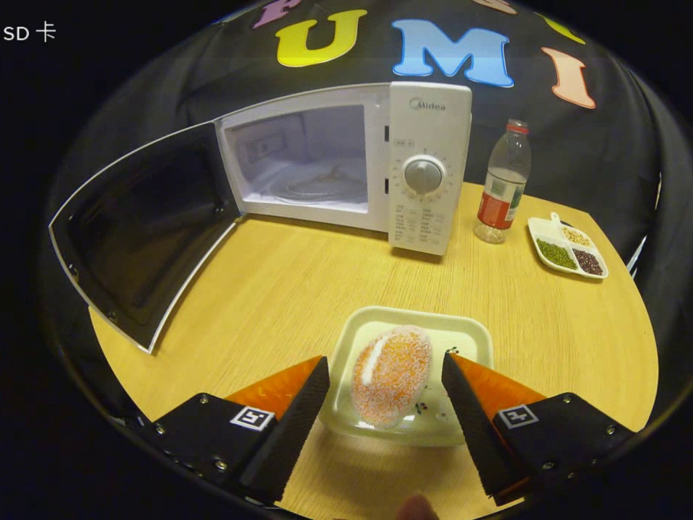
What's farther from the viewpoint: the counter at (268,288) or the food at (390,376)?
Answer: The counter
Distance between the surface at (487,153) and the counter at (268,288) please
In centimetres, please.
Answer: 62.6cm
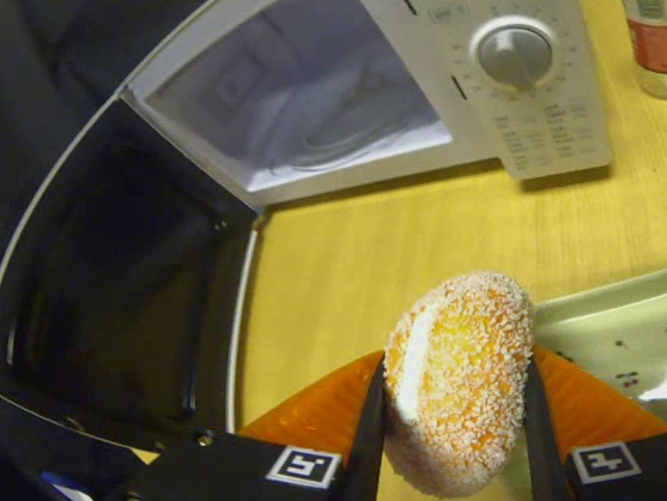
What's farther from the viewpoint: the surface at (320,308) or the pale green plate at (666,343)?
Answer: The surface at (320,308)
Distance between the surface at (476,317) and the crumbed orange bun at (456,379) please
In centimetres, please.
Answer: 2.6cm
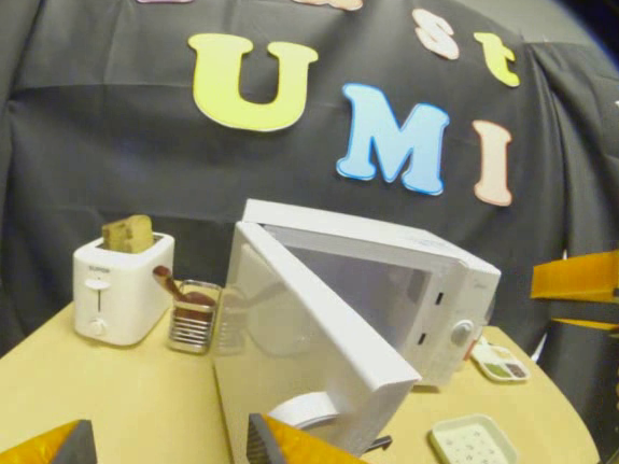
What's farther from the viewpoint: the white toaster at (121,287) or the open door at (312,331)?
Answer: The white toaster
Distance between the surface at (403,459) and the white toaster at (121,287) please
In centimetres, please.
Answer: 52.0cm
